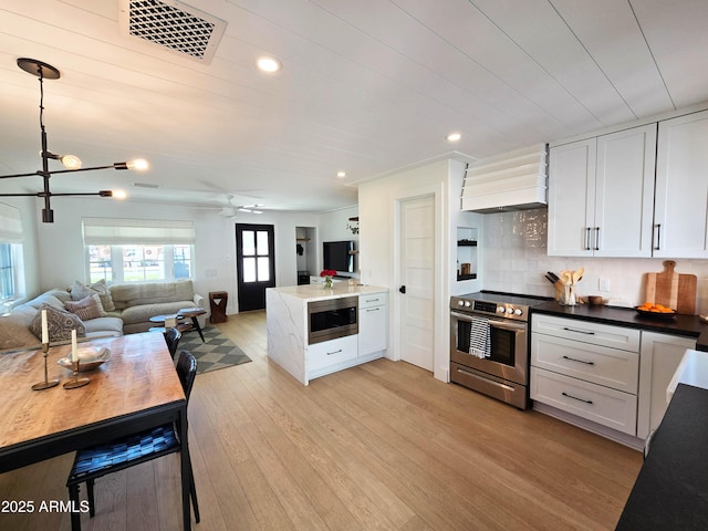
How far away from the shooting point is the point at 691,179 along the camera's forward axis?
2.12 meters

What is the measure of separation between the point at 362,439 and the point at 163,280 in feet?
18.0

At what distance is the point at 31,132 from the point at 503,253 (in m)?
4.45

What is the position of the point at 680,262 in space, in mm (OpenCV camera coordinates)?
(2554, -22, 2361)

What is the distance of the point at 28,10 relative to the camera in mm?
1178

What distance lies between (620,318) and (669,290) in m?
0.56

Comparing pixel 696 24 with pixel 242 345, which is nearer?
pixel 696 24

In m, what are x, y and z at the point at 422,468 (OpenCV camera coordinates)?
(0.45, 1.35, 2.01)

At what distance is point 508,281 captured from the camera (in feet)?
11.1

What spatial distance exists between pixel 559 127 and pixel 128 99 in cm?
311

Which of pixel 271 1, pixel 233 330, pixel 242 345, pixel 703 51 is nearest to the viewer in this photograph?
pixel 271 1

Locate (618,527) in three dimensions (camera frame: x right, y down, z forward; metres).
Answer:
(0.51, 0.50, 0.58)

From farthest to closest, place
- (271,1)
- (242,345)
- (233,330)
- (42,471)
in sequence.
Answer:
1. (233,330)
2. (242,345)
3. (42,471)
4. (271,1)

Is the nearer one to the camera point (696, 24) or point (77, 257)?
point (696, 24)

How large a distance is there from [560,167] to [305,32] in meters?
2.50

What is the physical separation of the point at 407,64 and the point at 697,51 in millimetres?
1436

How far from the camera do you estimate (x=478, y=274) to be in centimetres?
356

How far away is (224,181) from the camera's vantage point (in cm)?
418

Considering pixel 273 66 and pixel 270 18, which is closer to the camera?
pixel 270 18

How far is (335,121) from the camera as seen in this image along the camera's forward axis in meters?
2.26

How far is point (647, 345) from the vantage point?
2076 mm

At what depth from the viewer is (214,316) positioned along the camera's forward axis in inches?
241

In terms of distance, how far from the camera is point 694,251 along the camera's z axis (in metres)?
2.12
